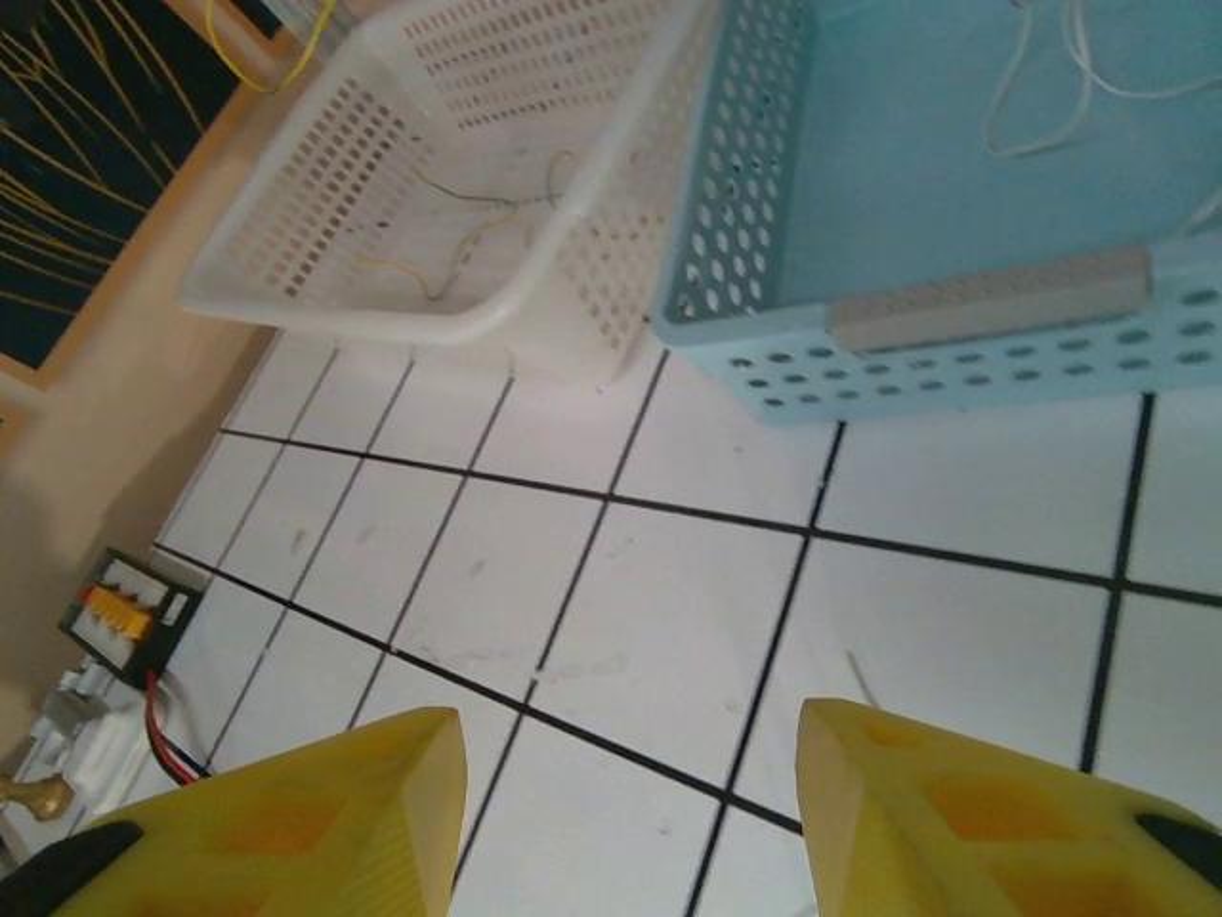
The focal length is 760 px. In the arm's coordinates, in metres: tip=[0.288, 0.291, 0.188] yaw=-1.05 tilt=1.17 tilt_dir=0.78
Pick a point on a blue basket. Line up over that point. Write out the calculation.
Blue basket: pixel (842, 182)
Spot straight below the gripper: (947, 891)
Offset right in the image ~ 0.034 m, after correcting for the viewing angle (in raw pixels, the point is left of the landing spot)
Offset up in the image ~ 0.290 m
Image right, in the arm's axes = (cos(yaw), sin(yaw)) = (cos(-1.05), sin(-1.05)) = (0.498, -0.867)
Image up, in the arm's axes = (-sin(yaw), cos(yaw)) = (0.867, 0.498)
Move = offset right * image right + offset up * image up = 0.034 * (0.498, -0.867) + 0.290 * (0.867, 0.498) = (0.268, 0.115) m
Target = tip + move = (0.288, 0.291) + (0.268, 0.115) = (0.556, 0.406) m
Distance to move = sqrt(0.268**2 + 0.115**2) = 0.292 m
Already lined up (within 0.02 m)? 0.292 >= 0.02, so no
